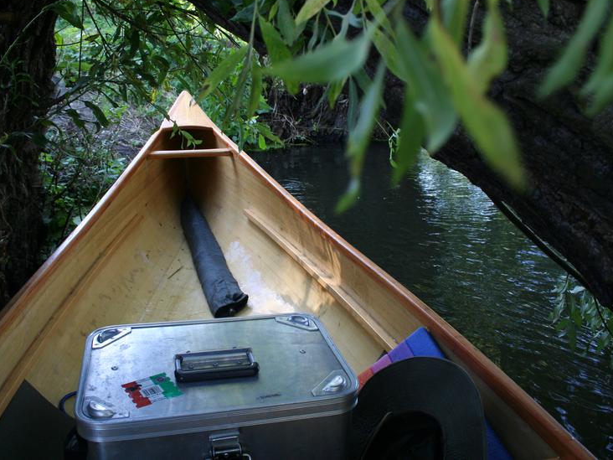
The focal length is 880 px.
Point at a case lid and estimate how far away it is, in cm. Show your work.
Pixel: (208, 376)
Opposite edges: (80, 386), (347, 366)
Size in pixels = sqrt((347 - 80)**2 + (386 - 366)**2) = 268 px
True size ~ 37.3 cm
Distance = focal length * true size / size in pixels = 880 * 37.3 / 268 = 122.5 cm
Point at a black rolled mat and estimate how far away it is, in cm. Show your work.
Pixel: (210, 264)
Opposite edges: (183, 199), (232, 315)
Size in pixels = sqrt((232 - 183)**2 + (315 - 199)**2) = 126 px
True size ~ 29.0 cm
Distance = focal length * true size / size in pixels = 880 * 29.0 / 126 = 202.5 cm
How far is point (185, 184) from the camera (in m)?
2.527
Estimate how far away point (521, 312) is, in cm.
254.8
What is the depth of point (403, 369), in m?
1.288
